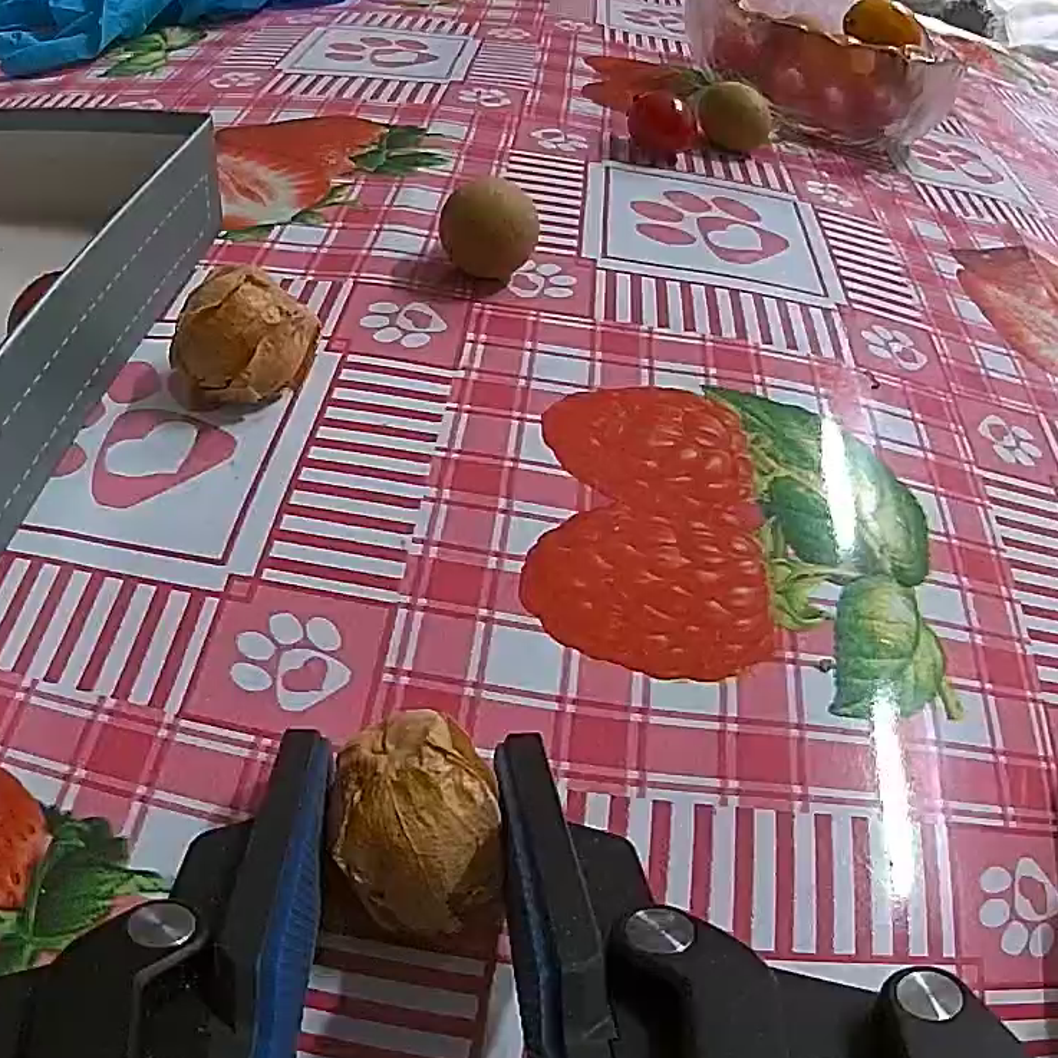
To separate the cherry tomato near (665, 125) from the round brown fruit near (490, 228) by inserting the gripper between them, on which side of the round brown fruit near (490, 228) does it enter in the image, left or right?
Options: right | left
right

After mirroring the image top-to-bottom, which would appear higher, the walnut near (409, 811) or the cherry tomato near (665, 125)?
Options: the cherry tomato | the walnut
the walnut

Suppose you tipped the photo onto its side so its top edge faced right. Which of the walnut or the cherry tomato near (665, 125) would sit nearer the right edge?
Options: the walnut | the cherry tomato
the cherry tomato

